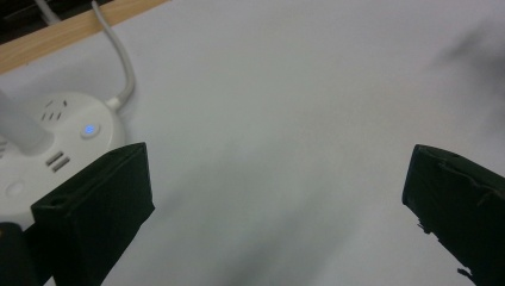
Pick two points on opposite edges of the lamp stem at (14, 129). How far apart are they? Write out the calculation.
Real size ≈ 2.0 cm
Opposite edges: (7, 138), (27, 115)
Apparent size = √((27 − 7)² + (138 − 115)²) = 30 px
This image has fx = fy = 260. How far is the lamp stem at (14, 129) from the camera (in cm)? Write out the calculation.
Depth = focal length × real size ÷ apparent size = 260 × 2.0 ÷ 30 = 17.3 cm
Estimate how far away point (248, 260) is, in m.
0.19
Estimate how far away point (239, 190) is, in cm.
21.7
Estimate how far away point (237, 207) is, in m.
0.21
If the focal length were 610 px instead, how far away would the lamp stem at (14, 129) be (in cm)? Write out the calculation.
Depth = focal length × real size ÷ apparent size = 610 × 2.0 ÷ 30 = 40.7 cm
